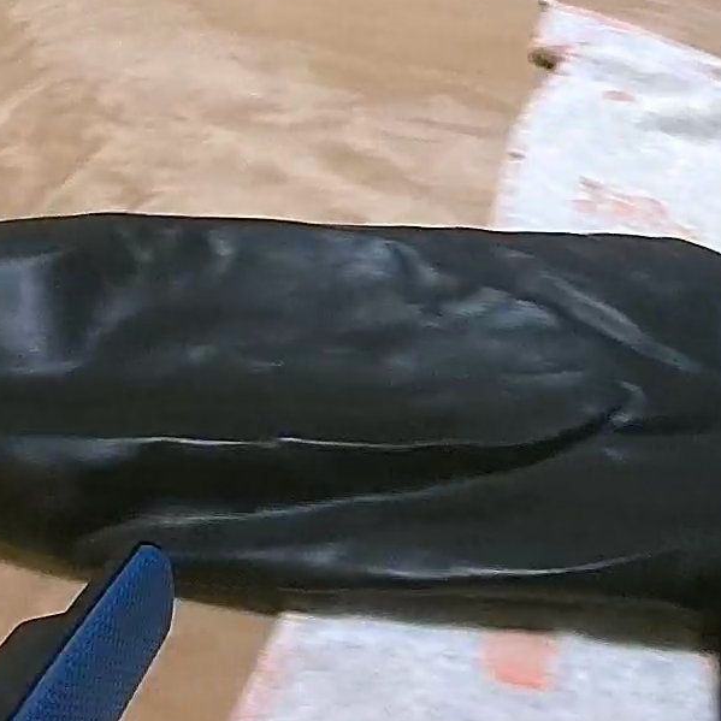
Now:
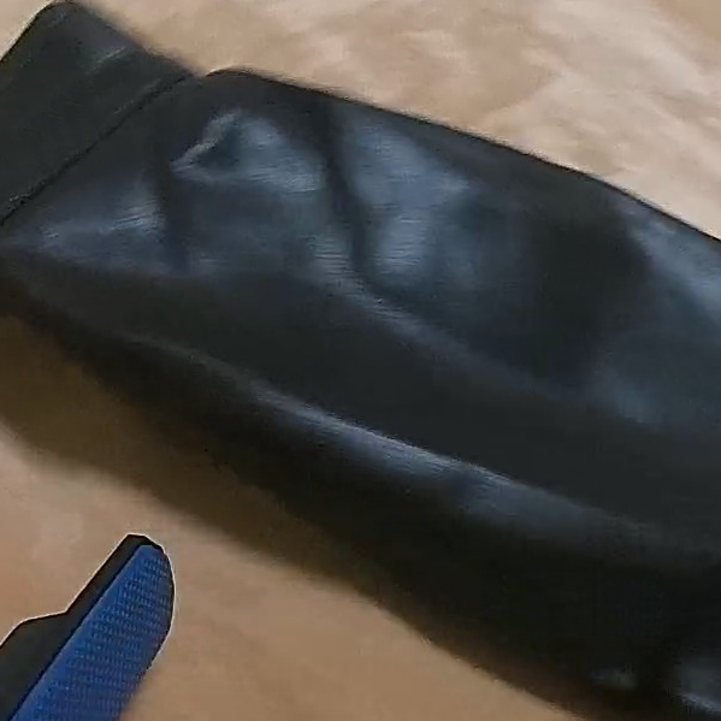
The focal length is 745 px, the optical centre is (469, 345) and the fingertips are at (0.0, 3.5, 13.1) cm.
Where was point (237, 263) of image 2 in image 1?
out of view
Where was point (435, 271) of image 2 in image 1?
out of view
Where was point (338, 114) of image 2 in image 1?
out of view
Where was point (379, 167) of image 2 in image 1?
out of view
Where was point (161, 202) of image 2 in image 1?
out of view
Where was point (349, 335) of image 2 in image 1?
out of view
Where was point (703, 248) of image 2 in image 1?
[201, 230]
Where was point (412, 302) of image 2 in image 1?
out of view
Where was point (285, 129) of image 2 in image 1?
out of view
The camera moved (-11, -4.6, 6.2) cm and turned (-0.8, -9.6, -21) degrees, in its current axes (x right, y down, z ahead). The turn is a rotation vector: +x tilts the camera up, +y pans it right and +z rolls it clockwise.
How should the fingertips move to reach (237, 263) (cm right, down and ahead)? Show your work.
Same point in image 1: out of view, so can't triangulate
Depth ≈ 14.1 cm
Right of the camera ≈ -4.6 cm
Down from the camera ≈ -1.6 cm
Offset = (right, down, depth) − fingertips = (-4.6, -1.6, 14.1) − (0.0, 3.5, 13.1) = (-4.6, -5.1, 1.0) cm
Between the fingers? no
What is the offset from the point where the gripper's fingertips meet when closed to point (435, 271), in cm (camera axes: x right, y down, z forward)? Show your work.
Same point in image 1: out of view, so can't triangulate
Depth ≈ 16.9 cm
Right of the camera = (x − centre x) × depth ÷ focal length = (435 − 469) × 16.9 ÷ 745 = -0.8 cm
Down from the camera = (y − centre y) × depth ÷ focal length = (271 − 345) × 16.9 ÷ 745 = -1.7 cm
Offset = (right, down, depth) − fingertips = (-0.8, -1.7, 16.9) − (0.0, 3.5, 13.1) = (-0.8, -5.2, 3.8) cm
Between the fingers? no
